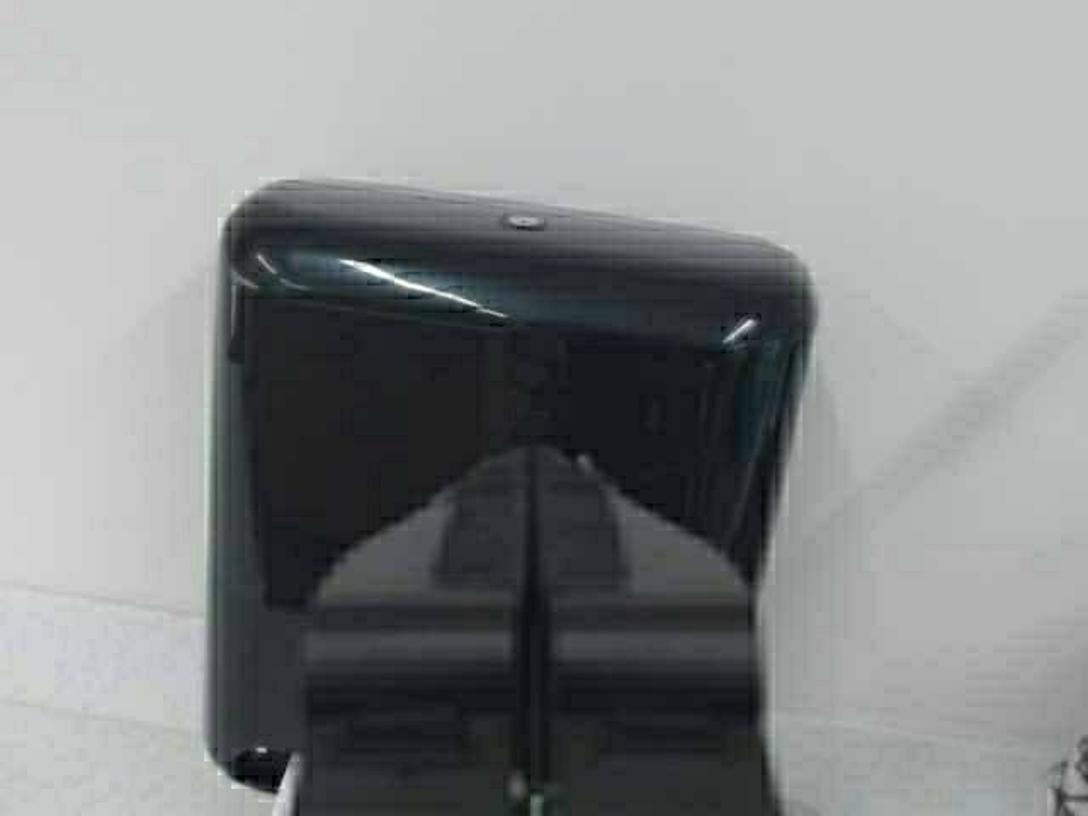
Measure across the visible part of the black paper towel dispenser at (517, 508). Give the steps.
True span: about 28.6 cm
Edges: (211, 492), (771, 522)
Span in pixels = sqrt((771 - 211)^2 + (522 - 492)^2) = 561 px
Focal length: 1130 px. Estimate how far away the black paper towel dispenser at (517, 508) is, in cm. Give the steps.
Depth = focal length * true span / span in pixels = 1130 * 28.6 / 561 = 57.6 cm
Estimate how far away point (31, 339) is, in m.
0.721
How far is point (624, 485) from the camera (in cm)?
54.0
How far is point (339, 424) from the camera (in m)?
0.548
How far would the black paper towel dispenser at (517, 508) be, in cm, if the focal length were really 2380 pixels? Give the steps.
Depth = focal length * true span / span in pixels = 2380 * 28.6 / 561 = 121.3 cm
